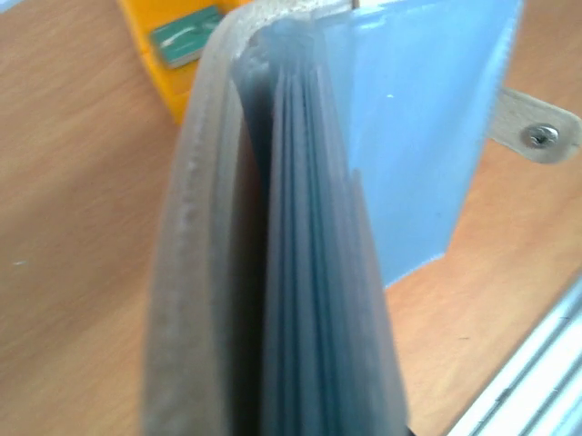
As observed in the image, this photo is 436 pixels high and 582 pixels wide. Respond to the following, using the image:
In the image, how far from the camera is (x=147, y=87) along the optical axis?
1.381 ft

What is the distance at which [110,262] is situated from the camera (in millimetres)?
359

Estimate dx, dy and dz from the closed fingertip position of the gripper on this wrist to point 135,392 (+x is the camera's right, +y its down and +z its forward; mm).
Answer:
(-140, 129, 229)

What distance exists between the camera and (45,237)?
366 mm

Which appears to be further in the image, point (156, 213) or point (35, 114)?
point (35, 114)

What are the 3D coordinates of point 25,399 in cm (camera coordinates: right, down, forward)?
(-23.9, 16.8, 32.2)

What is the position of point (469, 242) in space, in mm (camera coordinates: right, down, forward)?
(188, 28, 366)

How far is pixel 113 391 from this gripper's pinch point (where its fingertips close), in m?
0.308

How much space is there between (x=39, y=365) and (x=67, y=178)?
190 mm

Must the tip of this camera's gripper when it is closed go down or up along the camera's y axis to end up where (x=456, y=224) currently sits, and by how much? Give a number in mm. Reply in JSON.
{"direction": "up", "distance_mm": 24}

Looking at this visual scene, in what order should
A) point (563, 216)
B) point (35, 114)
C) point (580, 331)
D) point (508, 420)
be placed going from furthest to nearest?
point (35, 114)
point (563, 216)
point (580, 331)
point (508, 420)

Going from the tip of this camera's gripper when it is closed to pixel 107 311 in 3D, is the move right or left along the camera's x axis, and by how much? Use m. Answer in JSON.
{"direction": "left", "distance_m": 0.177}

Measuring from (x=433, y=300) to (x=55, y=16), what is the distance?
0.565 m

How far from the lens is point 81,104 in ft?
1.358

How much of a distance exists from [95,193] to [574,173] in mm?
525

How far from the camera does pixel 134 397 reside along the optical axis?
0.323 meters

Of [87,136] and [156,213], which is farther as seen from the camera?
[87,136]

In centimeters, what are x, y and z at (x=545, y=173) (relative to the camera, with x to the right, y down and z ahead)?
(28.4, -4.6, 38.9)

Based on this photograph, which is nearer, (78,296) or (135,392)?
(135,392)

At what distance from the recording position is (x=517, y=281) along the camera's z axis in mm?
355

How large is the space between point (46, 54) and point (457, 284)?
0.545 m

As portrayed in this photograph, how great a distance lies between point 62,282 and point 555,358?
0.483 metres

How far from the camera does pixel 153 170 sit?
0.389m

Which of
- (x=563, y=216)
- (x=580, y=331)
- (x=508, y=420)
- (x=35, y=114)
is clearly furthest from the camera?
(x=35, y=114)

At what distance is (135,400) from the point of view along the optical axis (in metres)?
0.322

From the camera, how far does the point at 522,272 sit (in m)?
0.357

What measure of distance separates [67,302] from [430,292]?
35.8 centimetres
